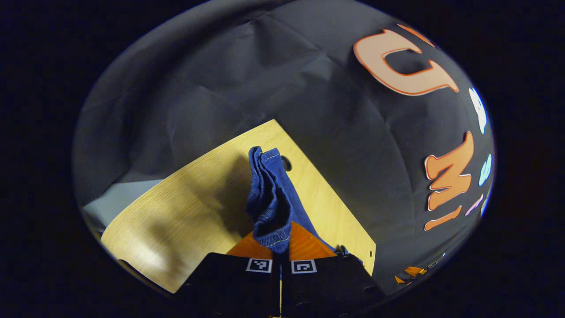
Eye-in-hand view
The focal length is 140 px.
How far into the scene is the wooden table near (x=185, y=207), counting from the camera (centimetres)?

The wooden table near (x=185, y=207) sits 17.6 centimeters from the camera.

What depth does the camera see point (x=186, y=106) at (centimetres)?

Point (x=186, y=106) is at a depth of 43.5 centimeters.

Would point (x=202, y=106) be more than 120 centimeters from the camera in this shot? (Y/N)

N

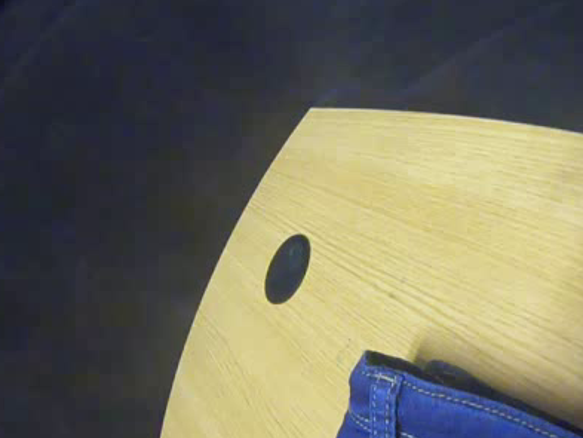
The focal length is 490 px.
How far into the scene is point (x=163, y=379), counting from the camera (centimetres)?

Point (x=163, y=379) sits 47.9 centimeters from the camera.

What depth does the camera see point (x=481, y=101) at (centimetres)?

Point (x=481, y=101) is at a depth of 48.7 centimeters.

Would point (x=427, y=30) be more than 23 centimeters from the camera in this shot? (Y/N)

Y

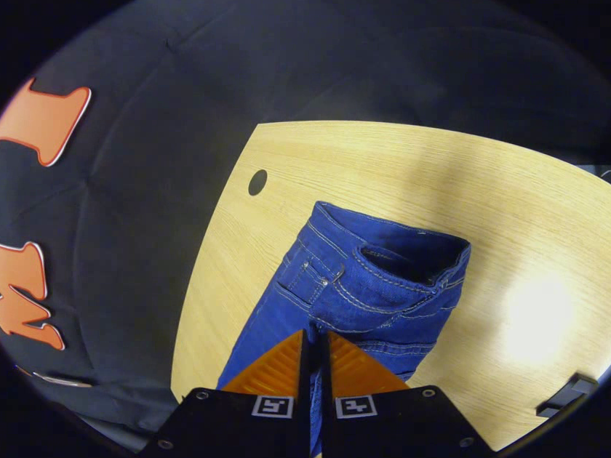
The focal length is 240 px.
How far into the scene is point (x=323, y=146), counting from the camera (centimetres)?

Point (x=323, y=146) sits 31.9 centimeters from the camera.

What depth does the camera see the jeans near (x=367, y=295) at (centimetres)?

The jeans near (x=367, y=295) is at a depth of 13.0 centimeters.

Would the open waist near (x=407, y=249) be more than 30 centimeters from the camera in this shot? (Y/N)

N

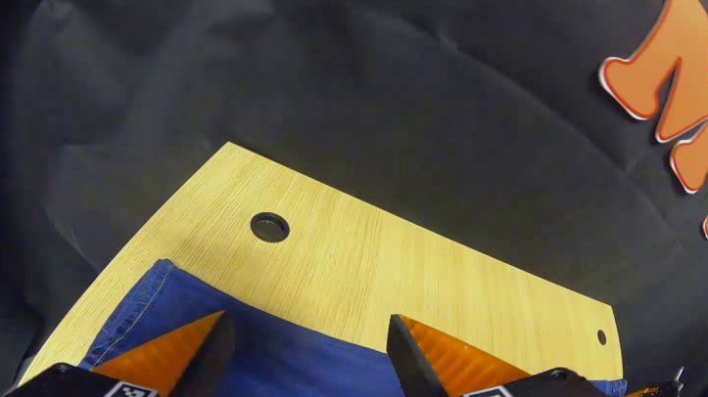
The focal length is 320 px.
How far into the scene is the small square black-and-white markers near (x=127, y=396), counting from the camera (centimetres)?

The small square black-and-white markers near (x=127, y=396) sits 5.3 centimeters from the camera.

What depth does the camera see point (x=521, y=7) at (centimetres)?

Point (x=521, y=7) is at a depth of 27.5 centimeters.

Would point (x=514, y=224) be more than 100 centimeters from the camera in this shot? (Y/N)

N

